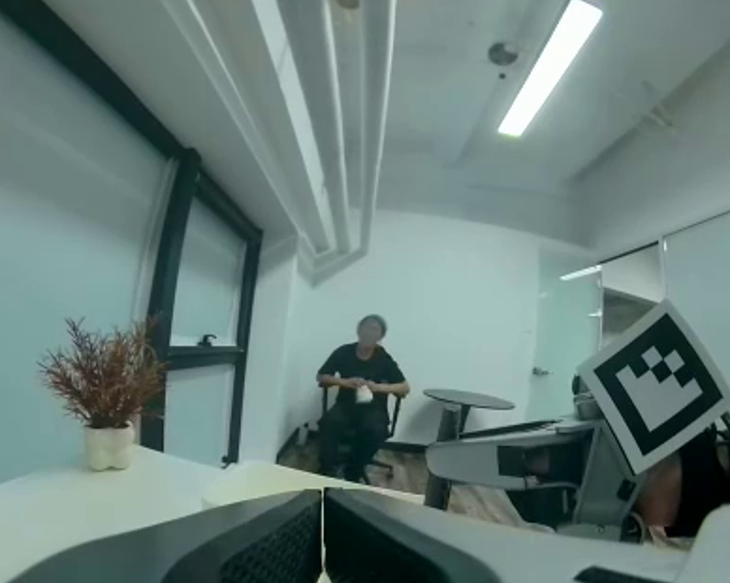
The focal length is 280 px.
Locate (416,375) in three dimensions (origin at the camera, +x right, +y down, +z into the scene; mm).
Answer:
(543, 841, 2819)

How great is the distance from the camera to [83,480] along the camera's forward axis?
25.6cm

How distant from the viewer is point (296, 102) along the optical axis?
1.233 metres

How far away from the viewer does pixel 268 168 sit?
1.316 m

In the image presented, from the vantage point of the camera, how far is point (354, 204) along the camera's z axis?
118.13 inches

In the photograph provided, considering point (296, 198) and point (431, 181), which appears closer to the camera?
point (296, 198)

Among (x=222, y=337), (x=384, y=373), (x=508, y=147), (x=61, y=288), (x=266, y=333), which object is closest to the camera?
(x=61, y=288)

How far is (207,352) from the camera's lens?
52.95 inches

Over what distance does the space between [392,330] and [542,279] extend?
6.010ft

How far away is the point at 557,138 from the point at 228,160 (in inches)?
125.54

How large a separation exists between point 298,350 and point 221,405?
1.042 metres

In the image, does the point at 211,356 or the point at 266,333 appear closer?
the point at 211,356

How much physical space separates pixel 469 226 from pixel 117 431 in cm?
338.5

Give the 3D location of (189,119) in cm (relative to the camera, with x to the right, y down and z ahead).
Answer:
(-62.5, -67.8, 89.8)

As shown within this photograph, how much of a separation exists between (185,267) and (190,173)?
1.438 feet

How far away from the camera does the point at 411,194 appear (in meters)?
3.235

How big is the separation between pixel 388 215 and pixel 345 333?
4.547 feet

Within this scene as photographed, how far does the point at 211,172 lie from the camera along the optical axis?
4.131 ft

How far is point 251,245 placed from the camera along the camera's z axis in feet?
6.293

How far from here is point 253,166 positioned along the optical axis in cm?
122.5

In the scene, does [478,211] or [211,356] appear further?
[478,211]

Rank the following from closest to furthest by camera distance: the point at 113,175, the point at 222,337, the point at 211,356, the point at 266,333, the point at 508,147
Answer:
the point at 113,175, the point at 211,356, the point at 222,337, the point at 266,333, the point at 508,147

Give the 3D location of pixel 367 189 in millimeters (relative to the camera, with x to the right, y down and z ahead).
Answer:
(26, -658, 1828)
